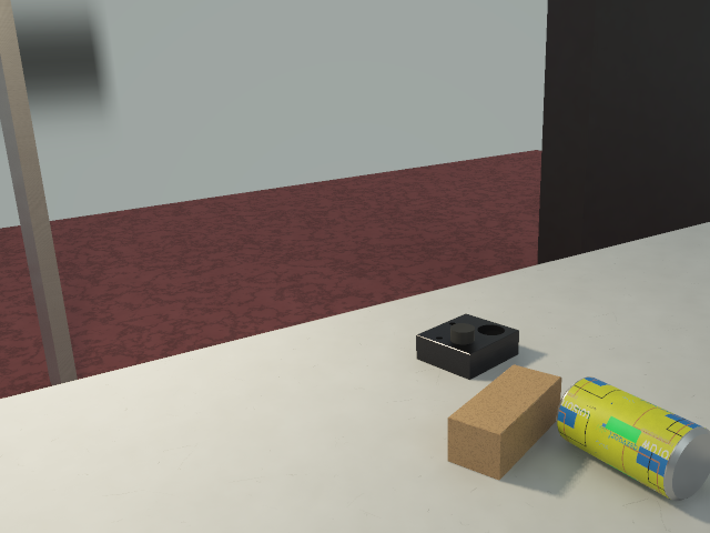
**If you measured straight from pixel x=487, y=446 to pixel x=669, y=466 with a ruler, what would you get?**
0.148 meters

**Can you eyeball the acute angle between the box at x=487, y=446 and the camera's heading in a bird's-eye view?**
39°

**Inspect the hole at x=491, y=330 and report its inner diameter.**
0.034 meters

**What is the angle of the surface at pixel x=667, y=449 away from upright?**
40°

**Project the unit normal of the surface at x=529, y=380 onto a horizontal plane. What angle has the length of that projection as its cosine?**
90°

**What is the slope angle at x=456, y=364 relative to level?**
90°

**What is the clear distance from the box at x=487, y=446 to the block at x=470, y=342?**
0.069 meters

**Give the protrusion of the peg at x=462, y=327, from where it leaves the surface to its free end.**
0.015 meters

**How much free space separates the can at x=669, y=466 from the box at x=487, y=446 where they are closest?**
0.018 meters

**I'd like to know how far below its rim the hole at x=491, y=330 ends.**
0.008 meters

